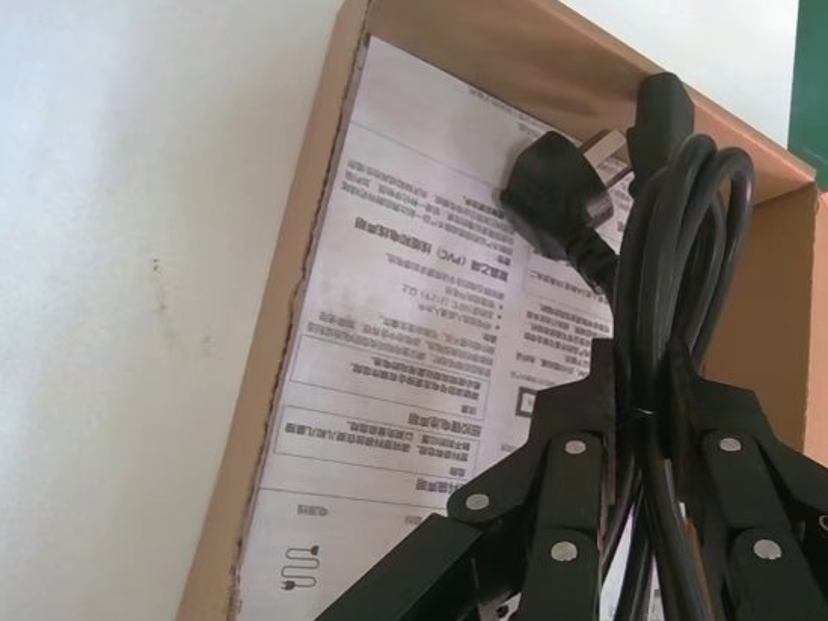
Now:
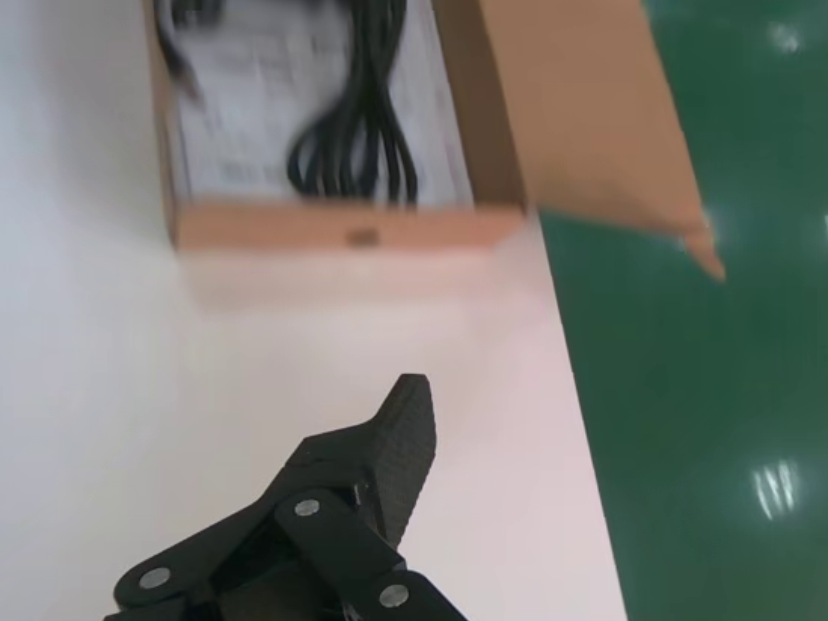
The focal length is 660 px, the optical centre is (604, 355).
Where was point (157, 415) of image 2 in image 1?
out of view
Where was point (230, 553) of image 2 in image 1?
on the gripper
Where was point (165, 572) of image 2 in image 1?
on the gripper
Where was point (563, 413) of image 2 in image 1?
out of view
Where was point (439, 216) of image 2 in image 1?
out of view
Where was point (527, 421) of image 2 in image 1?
out of view
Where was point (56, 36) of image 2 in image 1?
[9, 458]
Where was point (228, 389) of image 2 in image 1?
out of view
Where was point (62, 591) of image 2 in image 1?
out of view
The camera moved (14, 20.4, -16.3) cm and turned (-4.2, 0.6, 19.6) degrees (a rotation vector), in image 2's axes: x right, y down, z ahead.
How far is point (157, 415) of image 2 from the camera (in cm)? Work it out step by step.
In image 1: out of view, so can't triangulate
Estimated depth ≈ 29.3 cm
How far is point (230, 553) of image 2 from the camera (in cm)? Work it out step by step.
In image 1: it moves with the camera, so can't triangulate
Estimated depth ≈ 9.1 cm
